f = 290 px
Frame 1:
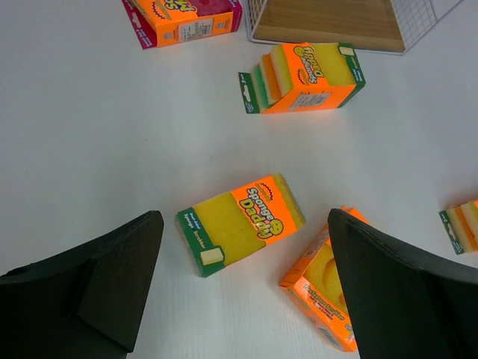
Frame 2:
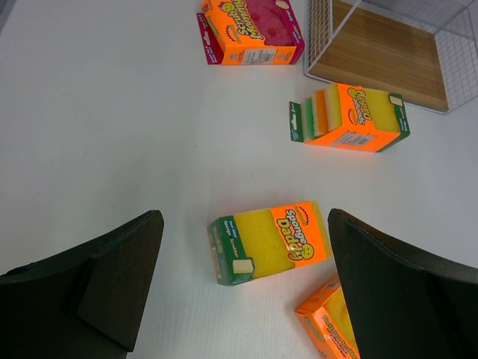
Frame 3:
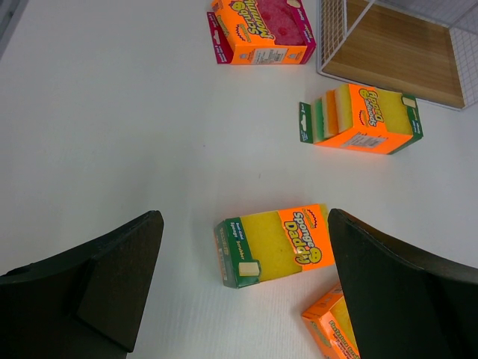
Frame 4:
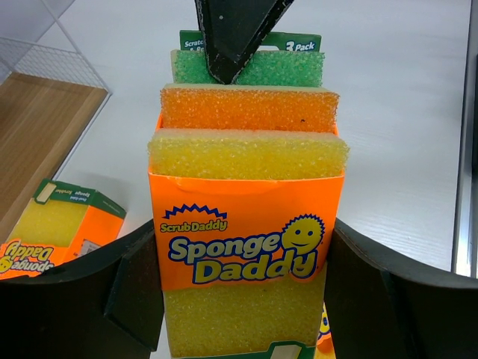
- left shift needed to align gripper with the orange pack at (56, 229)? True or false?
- True.
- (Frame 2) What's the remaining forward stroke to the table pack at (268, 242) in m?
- 0.069 meters.
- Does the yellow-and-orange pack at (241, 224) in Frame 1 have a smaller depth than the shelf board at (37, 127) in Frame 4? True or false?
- True.
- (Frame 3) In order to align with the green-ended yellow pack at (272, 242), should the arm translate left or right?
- Right.
